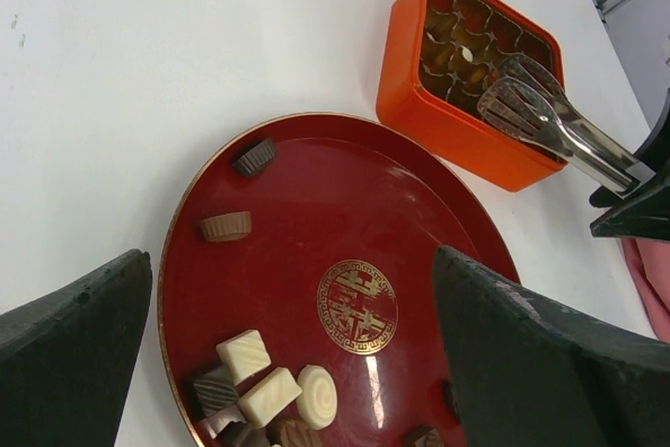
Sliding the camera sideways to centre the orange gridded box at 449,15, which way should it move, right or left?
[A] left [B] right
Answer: B
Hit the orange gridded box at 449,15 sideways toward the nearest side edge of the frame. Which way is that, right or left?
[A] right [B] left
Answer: A
